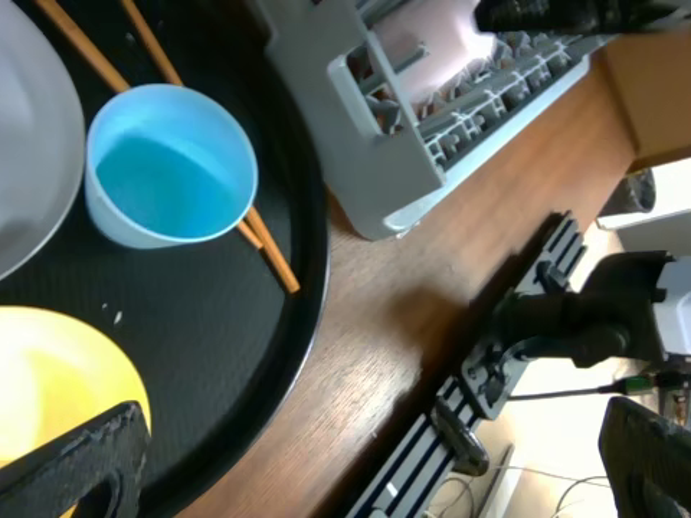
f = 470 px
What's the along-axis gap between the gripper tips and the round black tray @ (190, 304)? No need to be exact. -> 19 centimetres ahead.
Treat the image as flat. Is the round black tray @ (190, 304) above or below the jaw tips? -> In the image, the round black tray @ (190, 304) is above the jaw tips.
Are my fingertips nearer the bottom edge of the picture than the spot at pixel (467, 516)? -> No.
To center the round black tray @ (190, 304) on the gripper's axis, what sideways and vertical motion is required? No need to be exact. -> Move 12 centimetres left and 8 centimetres down.
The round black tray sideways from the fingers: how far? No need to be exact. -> I'd say 12 centimetres left.
